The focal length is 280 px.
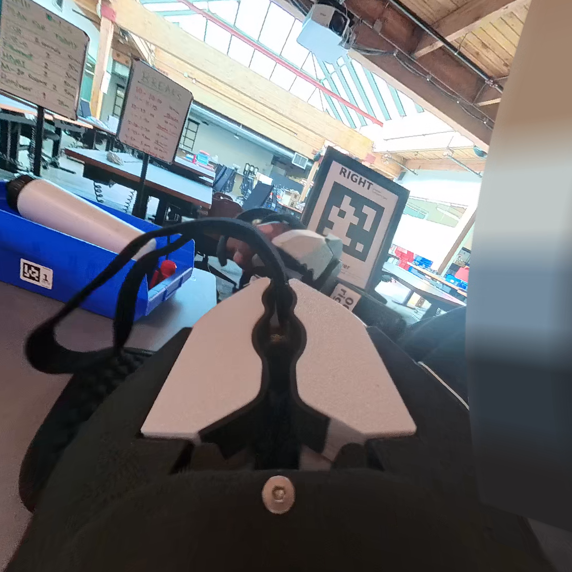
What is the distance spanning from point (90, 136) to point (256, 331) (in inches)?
235.52

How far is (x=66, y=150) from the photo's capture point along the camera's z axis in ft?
4.808

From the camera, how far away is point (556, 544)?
0.172 m

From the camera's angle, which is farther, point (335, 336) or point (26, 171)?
point (26, 171)

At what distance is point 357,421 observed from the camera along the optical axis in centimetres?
6.4

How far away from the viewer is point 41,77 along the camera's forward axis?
111.6 cm

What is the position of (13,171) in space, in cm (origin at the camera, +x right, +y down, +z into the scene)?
(-308.9, -127.6, 322.8)

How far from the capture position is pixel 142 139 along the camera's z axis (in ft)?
4.263

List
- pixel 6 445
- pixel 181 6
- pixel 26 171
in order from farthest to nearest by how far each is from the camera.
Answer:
pixel 181 6
pixel 26 171
pixel 6 445

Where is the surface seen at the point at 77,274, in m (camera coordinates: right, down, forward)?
(-0.274, -0.012, 0.367)

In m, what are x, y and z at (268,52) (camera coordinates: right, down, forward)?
(-0.302, -4.063, 5.207)

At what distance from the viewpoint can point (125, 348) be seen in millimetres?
321

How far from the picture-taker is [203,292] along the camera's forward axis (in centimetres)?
59.9

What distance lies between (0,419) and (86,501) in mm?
268

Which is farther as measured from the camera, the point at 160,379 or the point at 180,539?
the point at 160,379

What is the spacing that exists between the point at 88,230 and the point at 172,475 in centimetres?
49.8

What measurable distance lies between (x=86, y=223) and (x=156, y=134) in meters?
1.089

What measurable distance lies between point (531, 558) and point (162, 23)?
7302 mm

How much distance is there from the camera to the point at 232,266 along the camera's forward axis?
3121 millimetres

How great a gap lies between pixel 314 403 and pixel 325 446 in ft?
0.041

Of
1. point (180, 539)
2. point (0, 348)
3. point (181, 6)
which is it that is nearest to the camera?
point (180, 539)

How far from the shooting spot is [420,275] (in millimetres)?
4436

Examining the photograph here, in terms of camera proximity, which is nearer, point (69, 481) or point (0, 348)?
point (69, 481)
